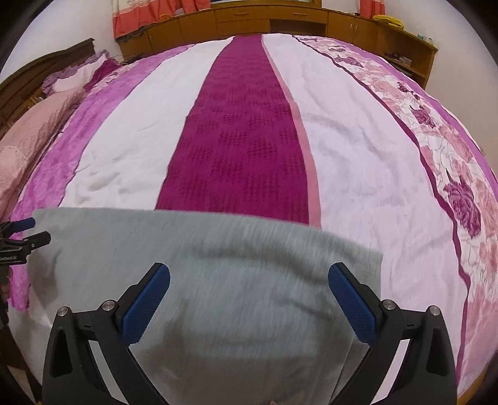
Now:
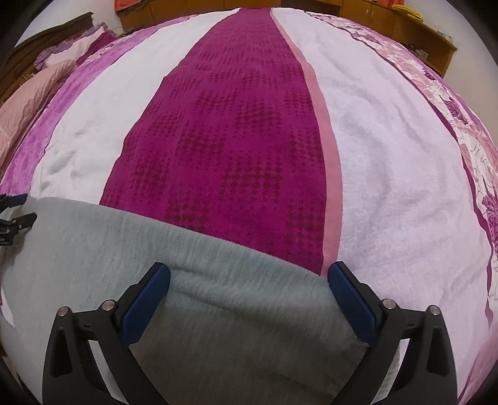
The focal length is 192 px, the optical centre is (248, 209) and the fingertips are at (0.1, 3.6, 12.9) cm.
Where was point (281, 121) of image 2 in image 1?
[277, 153]
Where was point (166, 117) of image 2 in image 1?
[198, 149]
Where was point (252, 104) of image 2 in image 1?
[257, 141]
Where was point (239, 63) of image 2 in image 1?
[244, 106]
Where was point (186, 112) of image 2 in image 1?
[213, 147]
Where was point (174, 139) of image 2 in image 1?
[208, 166]
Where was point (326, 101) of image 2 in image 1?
[307, 133]
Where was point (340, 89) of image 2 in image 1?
[318, 123]
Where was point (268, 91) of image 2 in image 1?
[267, 130]
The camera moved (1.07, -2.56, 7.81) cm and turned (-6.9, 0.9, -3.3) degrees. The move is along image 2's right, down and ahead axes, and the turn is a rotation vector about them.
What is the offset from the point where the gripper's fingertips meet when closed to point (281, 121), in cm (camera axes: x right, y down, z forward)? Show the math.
Same point in image 1: (277, 153)
Lens distortion: small
Without the rotation = (277, 153) rotated by (6.9, -0.9, 3.3) degrees = (279, 129)
Disparity in y = 129 - 121 = 8 px, too small to triangulate
Depth by eye ≈ 13.6 cm
Right of the camera ≈ 2.5 cm
Down from the camera ≈ -6.8 cm
Offset = (right, down, depth) - fingertips = (2.5, -6.8, 13.6) - (0.1, 3.6, 12.9) = (2.4, -10.4, 0.7) cm
Between the fingers? no
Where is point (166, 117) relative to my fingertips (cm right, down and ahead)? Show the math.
Same point in image 1: (198, 149)
Lens distortion: too large to triangulate
Depth by eye ≈ 15.2 cm
Right of the camera ≈ -7.7 cm
Down from the camera ≈ -8.6 cm
Offset = (right, down, depth) - fingertips = (-7.7, -8.6, 15.2) - (0.1, 3.6, 12.9) = (-7.8, -12.2, 2.3) cm
Between the fingers? no
